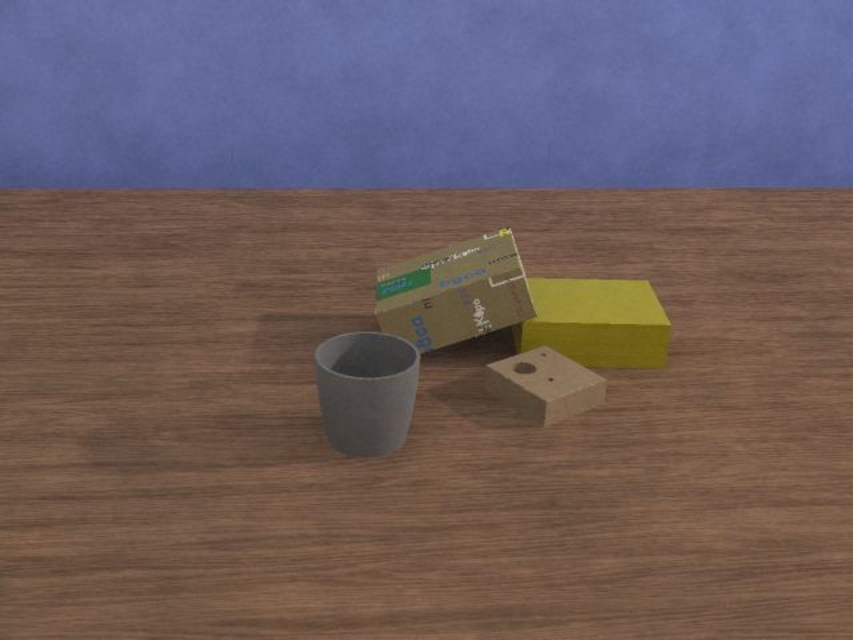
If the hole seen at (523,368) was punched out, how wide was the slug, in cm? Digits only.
1.8
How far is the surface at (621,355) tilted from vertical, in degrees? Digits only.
0
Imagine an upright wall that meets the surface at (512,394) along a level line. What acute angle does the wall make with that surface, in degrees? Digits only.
0
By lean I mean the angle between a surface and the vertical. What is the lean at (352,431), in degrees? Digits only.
9
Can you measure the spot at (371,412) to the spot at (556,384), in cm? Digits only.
14.5
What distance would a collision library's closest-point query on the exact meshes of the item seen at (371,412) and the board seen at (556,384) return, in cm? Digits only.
7.6
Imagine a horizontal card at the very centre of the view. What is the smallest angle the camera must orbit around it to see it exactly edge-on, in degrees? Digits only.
25
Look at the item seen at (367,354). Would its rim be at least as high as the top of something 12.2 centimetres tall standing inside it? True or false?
False.
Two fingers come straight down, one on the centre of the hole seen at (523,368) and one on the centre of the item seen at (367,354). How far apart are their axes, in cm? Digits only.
12.5
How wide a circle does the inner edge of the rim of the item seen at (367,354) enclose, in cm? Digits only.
6.1
